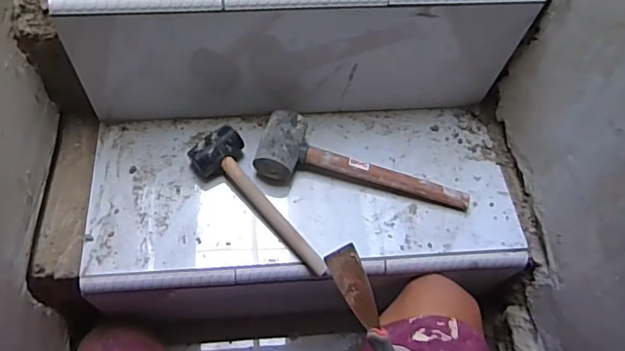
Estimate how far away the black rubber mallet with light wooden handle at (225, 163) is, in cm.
68.5
